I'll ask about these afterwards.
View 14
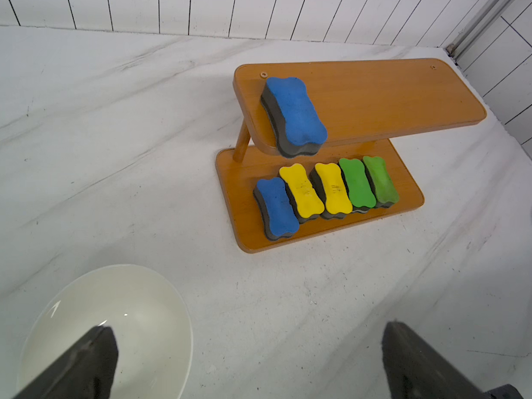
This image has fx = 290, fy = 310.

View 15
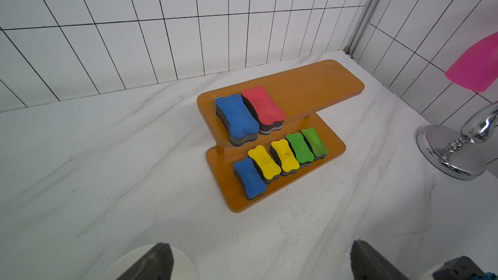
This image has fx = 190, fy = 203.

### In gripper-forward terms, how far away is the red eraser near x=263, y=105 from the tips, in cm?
18.7

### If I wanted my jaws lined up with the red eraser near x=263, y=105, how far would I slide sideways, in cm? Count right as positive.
+1.1

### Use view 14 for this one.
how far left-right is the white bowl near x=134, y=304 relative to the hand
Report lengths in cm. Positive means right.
-9.7

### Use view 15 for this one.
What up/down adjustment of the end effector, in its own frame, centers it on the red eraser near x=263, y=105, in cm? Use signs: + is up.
+1.2

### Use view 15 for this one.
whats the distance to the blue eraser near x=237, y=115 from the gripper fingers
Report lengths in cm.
16.7

